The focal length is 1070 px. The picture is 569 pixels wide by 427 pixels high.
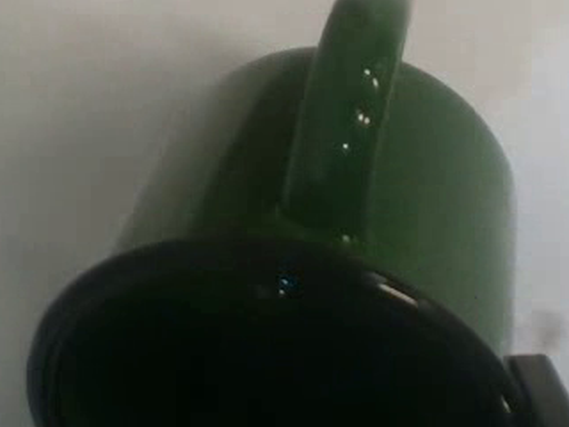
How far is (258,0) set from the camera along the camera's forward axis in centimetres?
27.8

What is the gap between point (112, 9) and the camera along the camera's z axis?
28.1 cm

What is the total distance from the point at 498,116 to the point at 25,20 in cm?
12.5

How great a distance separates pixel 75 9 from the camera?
0.28 m

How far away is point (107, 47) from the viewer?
282 mm

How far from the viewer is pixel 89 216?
287 millimetres

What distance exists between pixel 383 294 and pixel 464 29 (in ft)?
0.48

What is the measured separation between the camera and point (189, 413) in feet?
0.66

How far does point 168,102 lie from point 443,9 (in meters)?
0.07

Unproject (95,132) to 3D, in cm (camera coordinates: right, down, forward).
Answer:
(-5.0, -2.1, 28.4)

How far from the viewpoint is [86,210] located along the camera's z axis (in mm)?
287

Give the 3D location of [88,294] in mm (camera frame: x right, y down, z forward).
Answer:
(-29, 12, 159)

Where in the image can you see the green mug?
[320, 294]

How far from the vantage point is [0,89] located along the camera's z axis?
28.5 centimetres

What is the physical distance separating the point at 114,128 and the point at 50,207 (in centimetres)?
2.7
